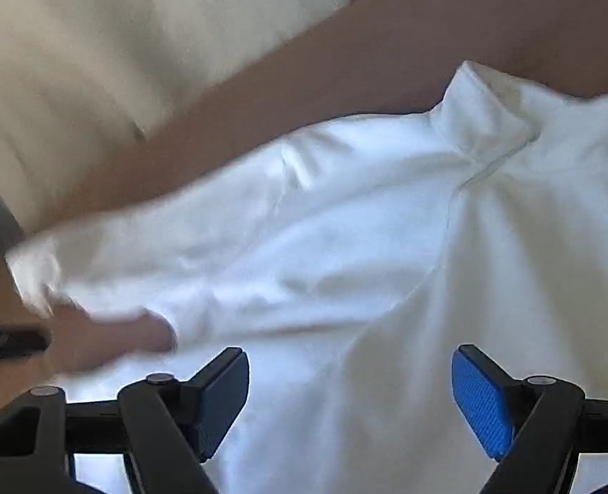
From where the picture was taken, the spot at pixel (583, 77) is about 44.3 cm away.
Checking the spot at pixel (366, 301) against the spot at pixel (16, 42), the farther from the camera turns out to be the spot at pixel (16, 42).
The distance of the spot at pixel (583, 77) from the spot at pixel (366, 301) is about 30.9 cm.
